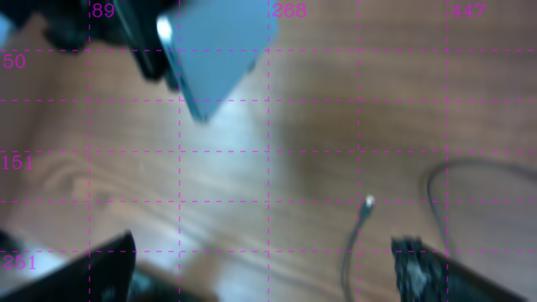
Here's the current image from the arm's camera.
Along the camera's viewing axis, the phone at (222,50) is 19.2 centimetres out.
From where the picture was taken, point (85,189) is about 64.4 centimetres away.
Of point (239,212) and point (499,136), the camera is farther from point (239,212).
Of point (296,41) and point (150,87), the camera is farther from point (150,87).
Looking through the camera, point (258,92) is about 53.0 centimetres away.
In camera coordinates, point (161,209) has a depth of 56.1 centimetres.
